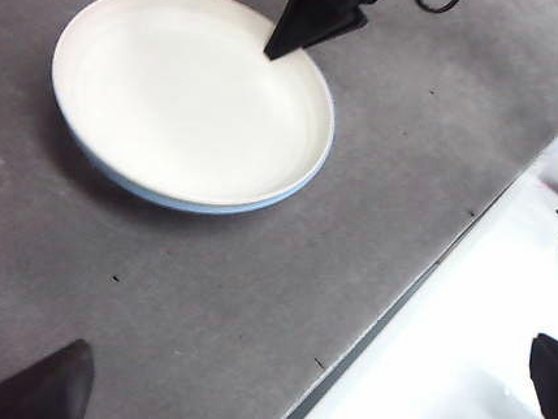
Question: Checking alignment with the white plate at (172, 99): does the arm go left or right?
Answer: Left.

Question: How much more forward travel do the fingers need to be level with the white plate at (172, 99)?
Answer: 15 in.

